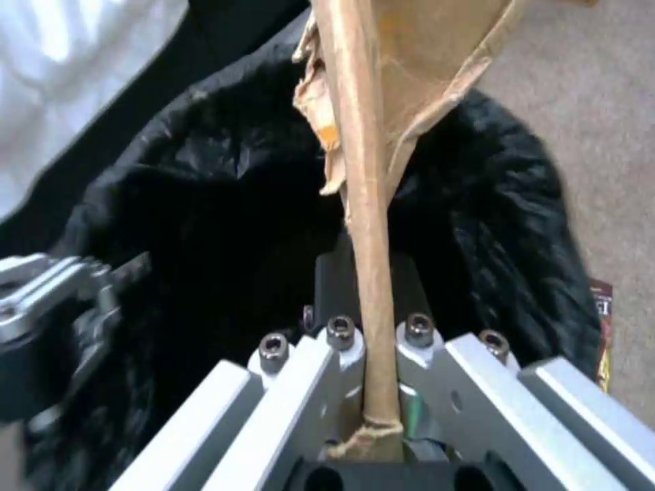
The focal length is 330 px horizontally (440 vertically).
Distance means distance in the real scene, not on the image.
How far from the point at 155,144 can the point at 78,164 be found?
1.299 feet

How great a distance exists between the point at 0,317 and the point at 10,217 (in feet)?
1.39

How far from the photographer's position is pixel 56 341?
140mm

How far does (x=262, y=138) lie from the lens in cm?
21.3

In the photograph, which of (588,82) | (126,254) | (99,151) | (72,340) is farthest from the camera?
(588,82)

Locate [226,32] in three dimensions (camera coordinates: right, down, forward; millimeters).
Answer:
(-182, -293, 599)

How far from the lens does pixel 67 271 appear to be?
0.481 feet

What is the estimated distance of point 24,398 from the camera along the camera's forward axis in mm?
132

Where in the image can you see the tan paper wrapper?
(369,204)

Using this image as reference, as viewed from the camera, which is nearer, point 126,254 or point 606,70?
point 126,254

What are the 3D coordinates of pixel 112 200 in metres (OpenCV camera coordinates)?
(-0.109, -0.018, 0.167)

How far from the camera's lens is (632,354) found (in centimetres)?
41.9

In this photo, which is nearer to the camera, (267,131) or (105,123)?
(267,131)

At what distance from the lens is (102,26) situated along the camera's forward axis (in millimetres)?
411

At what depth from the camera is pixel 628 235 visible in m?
0.49

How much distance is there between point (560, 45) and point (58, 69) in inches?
36.32

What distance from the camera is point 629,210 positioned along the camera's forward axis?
0.51 metres
